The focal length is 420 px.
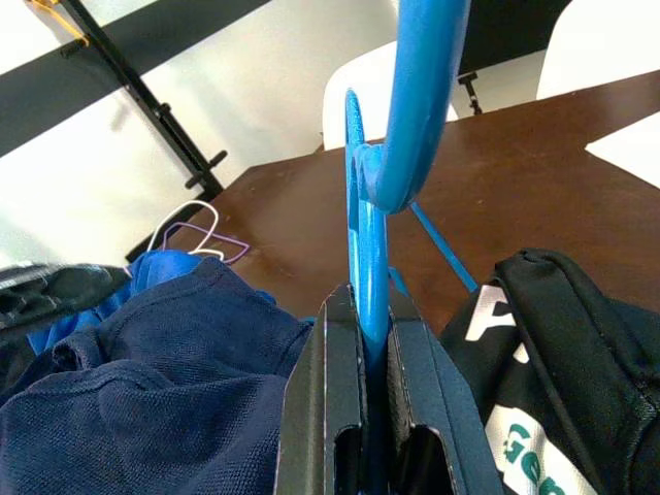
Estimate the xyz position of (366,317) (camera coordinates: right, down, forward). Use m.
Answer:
(0.007, 0.015, 0.081)

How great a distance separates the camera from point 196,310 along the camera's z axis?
0.678 ft

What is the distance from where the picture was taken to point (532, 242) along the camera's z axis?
0.976 feet

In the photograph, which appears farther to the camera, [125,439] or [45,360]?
[45,360]

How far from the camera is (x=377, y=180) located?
0.198 ft

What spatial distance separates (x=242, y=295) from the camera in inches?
8.85

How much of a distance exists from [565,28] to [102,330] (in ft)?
2.129

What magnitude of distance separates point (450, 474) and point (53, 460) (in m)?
0.129

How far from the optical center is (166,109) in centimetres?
123.8

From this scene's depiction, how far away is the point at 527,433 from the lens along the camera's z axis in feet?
0.615

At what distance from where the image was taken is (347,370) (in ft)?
0.236

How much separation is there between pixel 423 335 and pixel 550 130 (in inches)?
15.98

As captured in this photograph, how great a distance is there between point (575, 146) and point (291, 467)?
1.293 ft

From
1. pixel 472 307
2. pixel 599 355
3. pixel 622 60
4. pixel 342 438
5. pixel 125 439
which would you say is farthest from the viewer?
pixel 622 60

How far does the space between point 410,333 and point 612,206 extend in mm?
276

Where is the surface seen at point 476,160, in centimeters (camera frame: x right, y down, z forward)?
(15.3, -8.4, 43.9)

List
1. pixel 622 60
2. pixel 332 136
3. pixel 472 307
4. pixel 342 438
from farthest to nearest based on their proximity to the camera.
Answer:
pixel 332 136
pixel 622 60
pixel 472 307
pixel 342 438

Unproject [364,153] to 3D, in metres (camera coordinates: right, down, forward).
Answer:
(0.005, -0.014, 0.068)

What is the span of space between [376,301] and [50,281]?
0.169 m

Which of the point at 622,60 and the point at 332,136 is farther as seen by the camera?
the point at 332,136

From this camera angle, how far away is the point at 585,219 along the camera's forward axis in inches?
11.40

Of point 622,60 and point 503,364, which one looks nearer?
point 503,364

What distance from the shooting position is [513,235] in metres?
0.315
